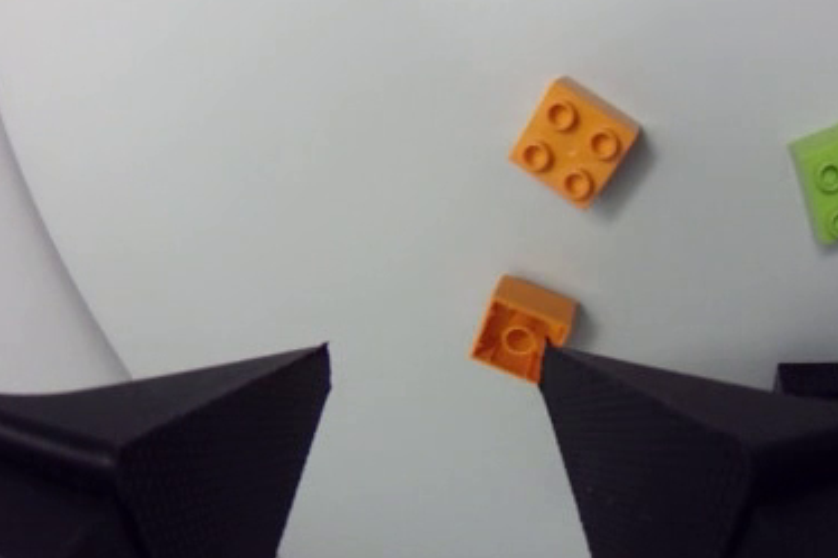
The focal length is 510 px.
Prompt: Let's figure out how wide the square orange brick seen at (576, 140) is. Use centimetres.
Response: 3.1

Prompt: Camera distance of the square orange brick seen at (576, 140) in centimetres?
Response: 15.4

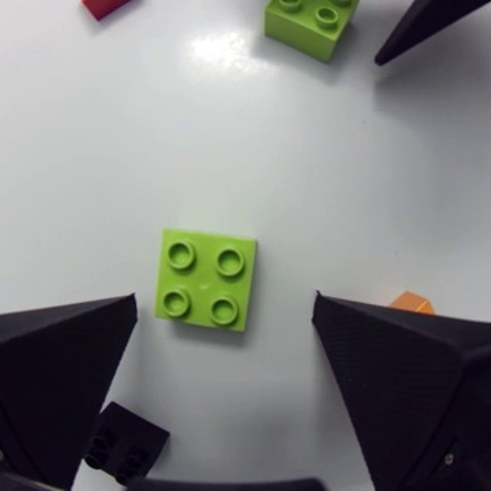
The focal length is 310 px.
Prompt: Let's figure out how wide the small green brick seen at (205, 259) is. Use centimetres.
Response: 3.1

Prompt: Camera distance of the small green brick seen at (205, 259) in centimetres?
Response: 10.0

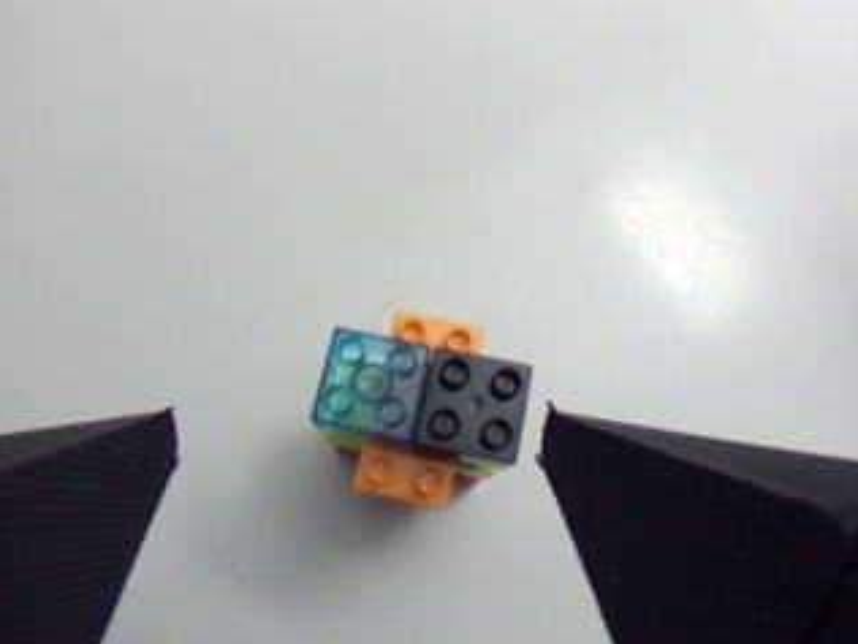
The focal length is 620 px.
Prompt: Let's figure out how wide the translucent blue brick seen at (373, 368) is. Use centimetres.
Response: 3.0

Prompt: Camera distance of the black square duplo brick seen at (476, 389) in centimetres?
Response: 18.0

